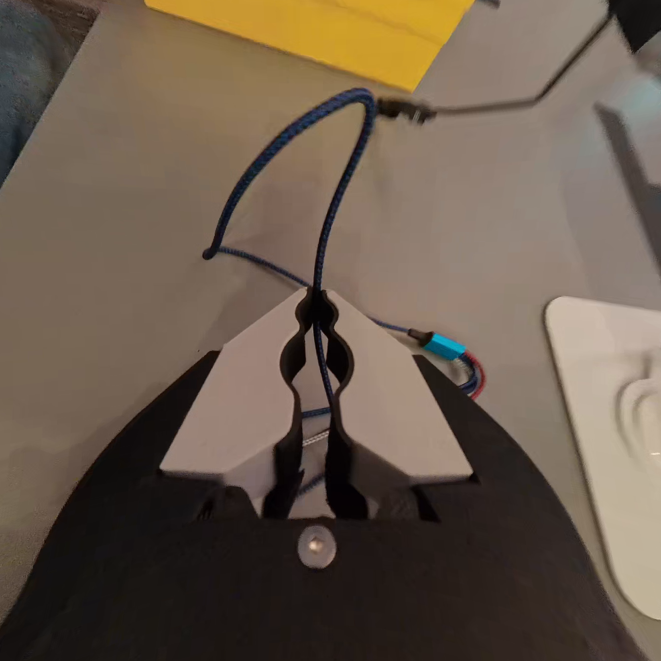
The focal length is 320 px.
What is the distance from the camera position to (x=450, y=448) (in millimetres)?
71

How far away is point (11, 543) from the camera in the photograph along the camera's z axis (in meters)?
0.140

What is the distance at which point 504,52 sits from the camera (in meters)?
0.442

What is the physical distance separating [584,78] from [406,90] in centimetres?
33.6

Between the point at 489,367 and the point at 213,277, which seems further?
the point at 489,367

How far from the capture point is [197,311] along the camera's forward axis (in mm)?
201

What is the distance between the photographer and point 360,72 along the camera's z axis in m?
0.323

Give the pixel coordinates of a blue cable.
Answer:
(330, 210)

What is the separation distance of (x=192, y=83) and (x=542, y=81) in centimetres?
45.5

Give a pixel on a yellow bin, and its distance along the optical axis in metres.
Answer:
(305, 2), 0.267 metres

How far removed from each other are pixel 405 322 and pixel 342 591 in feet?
0.691

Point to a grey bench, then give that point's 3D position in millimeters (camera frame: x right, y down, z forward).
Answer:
[138, 189], at (-134, -98, 216)

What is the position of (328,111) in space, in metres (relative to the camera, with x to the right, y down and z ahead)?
(-0.001, -0.076, 0.110)

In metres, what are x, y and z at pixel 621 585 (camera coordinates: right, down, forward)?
(0.184, 0.163, 0.220)

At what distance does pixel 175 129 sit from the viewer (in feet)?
0.794

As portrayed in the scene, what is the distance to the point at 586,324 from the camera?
0.296m

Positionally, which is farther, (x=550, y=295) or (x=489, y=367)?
(x=550, y=295)

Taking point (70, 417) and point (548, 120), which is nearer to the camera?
point (70, 417)

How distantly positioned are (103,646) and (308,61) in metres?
0.413

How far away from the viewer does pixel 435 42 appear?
0.971ft
